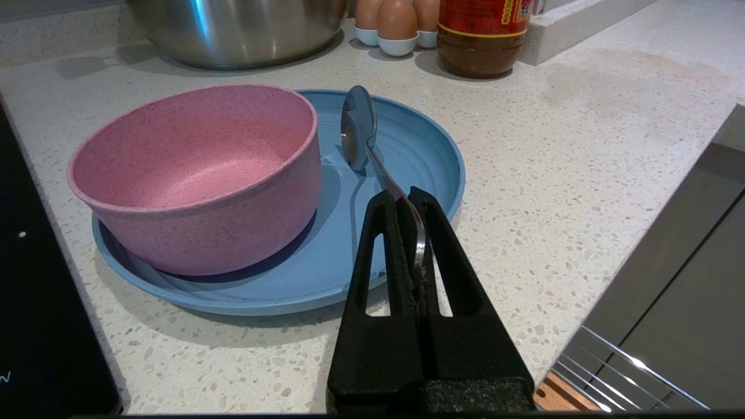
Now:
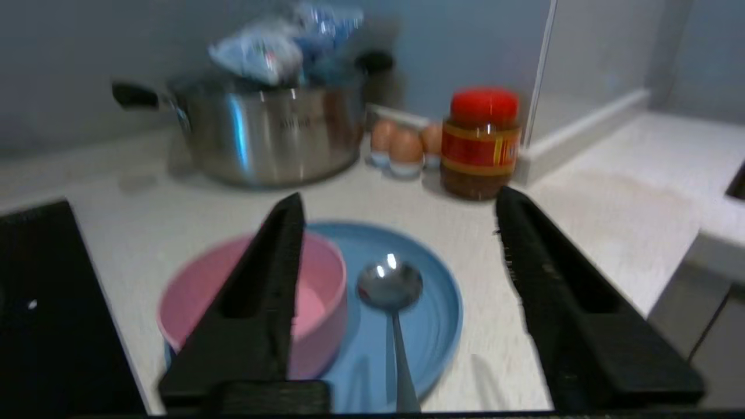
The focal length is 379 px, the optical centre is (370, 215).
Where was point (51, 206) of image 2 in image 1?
out of view
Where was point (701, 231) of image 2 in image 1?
[738, 105]
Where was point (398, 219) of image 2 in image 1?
[388, 96]
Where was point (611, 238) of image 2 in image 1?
[635, 112]
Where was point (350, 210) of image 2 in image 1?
[332, 88]
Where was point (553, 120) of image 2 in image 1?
out of view
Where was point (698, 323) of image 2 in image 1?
[715, 214]
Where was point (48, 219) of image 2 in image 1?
out of view
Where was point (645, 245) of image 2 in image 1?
[675, 118]
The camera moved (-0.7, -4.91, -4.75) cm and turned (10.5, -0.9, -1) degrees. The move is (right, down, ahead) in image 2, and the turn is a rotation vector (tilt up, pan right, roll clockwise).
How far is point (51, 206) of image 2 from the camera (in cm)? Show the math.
Same point in image 1: out of view, so can't triangulate
Estimated depth ≈ 44.9 cm
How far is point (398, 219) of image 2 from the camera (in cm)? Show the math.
Same point in image 1: (388, 96)
Lens distortion: small
Without the rotation = (388, 96) rotated by (-10.5, 0.9, 1) degrees = (395, 169)
Disparity in y = 169 − 219 = -50 px
Pixels from centre = 169 − 215 = -46 px
Depth = (focal length × move down − pixels from centre × move ahead) ÷ disparity = (379 × (-4.91) − (-46) × (-4.75)) ÷ (-50) = (-1860.89 − 218.5) ÷ (-50) = -2079.39 ÷ (-50) = 41.6 cm
